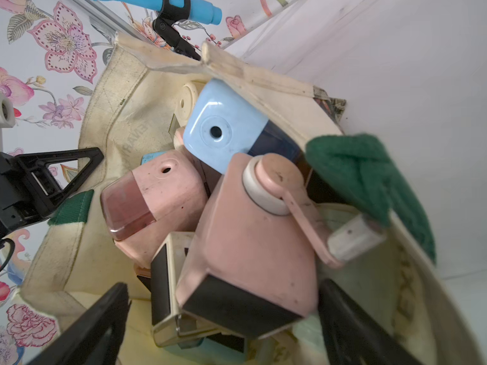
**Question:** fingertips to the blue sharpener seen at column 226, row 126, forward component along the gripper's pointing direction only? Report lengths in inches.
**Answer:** 3.1 inches.

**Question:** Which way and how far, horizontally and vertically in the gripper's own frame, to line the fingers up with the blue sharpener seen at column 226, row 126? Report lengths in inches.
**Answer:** Right 0.1 inches and up 2.1 inches.

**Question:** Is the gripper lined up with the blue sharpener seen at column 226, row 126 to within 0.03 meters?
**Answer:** No.

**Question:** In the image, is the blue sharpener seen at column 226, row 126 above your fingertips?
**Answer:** Yes.

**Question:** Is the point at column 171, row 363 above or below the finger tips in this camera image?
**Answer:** Below.

